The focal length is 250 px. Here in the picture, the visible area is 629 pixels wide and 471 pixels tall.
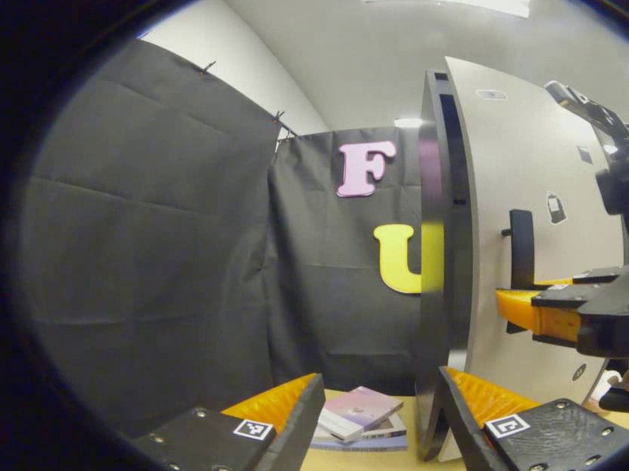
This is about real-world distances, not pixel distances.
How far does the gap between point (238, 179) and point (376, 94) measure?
1679mm

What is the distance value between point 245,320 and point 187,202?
1.723 feet

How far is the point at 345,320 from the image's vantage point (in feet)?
2.791

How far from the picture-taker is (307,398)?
0.332 feet

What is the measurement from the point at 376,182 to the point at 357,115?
1623 mm

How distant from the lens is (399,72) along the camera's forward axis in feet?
4.817

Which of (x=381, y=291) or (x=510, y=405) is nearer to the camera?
(x=510, y=405)

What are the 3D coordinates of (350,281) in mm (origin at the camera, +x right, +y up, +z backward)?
(131, -197, -888)

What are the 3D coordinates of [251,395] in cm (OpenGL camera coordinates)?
(-30.5, -70.7, -75.9)

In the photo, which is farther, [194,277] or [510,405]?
[194,277]

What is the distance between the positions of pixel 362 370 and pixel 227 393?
545mm

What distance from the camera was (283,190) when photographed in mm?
1077

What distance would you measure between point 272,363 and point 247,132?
1139 mm

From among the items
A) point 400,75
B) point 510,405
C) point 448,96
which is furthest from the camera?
point 400,75

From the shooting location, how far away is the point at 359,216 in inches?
37.82

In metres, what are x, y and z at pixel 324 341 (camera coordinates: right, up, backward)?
(0.020, -0.463, -0.858)

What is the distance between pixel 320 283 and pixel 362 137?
0.795 metres

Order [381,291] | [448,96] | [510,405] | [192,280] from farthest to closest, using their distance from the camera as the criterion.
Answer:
[381,291]
[192,280]
[448,96]
[510,405]

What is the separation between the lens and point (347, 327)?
84.1 cm

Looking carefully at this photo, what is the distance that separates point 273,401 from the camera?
98 millimetres

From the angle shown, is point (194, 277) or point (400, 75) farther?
point (400, 75)

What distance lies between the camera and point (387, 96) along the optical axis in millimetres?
1799

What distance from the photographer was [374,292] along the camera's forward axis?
847 mm
